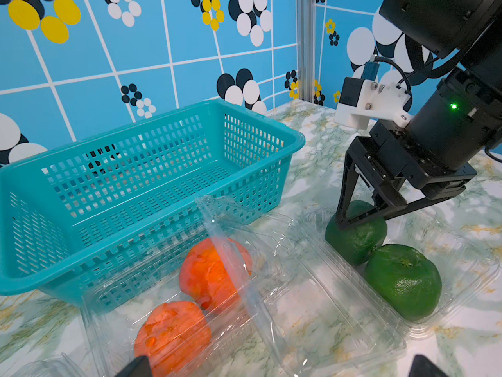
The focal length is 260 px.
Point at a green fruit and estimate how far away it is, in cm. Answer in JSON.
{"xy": [401, 274], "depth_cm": 25.8}
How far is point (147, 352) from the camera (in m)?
0.225
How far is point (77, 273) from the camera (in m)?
0.244
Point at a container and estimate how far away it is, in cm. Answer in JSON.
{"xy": [466, 264], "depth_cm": 32.2}
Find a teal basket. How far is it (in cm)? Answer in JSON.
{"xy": [91, 206], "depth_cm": 42.9}
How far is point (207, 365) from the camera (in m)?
0.258
